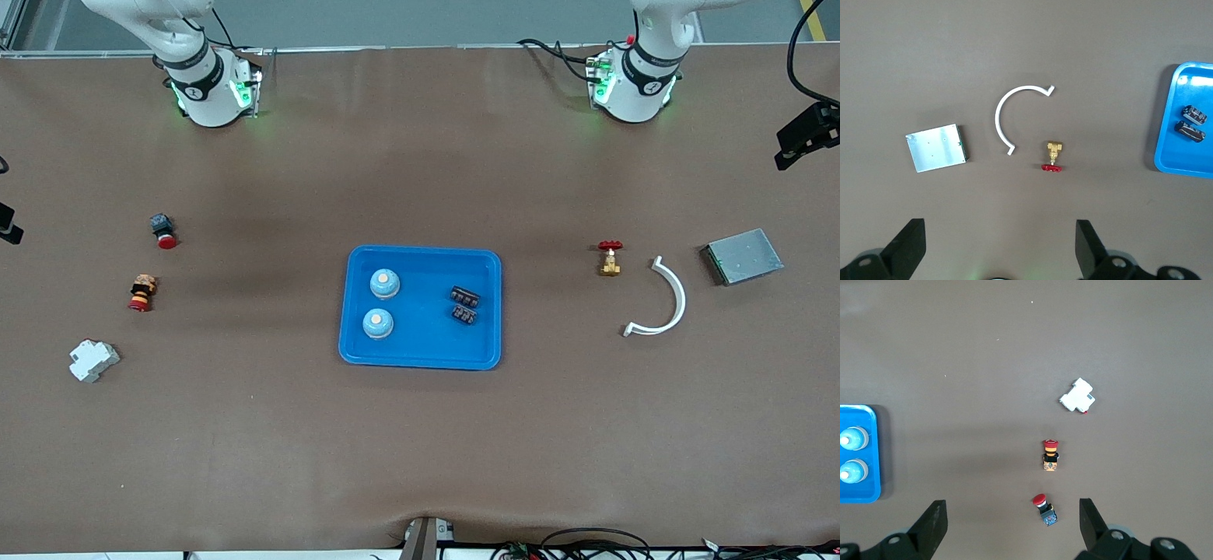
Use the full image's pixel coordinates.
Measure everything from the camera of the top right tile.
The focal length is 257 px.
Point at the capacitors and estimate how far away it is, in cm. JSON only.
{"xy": [1195, 114], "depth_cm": 59.1}
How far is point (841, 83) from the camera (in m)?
0.65
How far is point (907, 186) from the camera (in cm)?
68.8
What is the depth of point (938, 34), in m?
0.62
